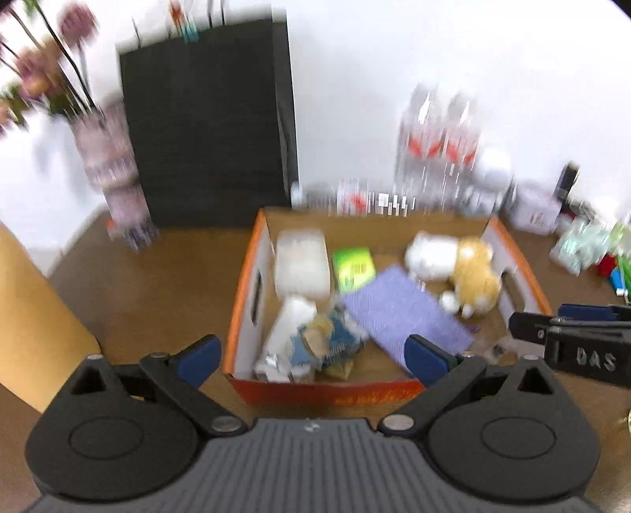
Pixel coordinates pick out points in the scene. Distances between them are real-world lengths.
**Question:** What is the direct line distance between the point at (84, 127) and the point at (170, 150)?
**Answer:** 165 millimetres.

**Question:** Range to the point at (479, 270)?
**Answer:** 305 millimetres.

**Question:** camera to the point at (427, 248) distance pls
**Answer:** 341 millimetres.

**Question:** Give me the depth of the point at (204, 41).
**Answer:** 265 millimetres.

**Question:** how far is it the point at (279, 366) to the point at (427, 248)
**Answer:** 219 millimetres.

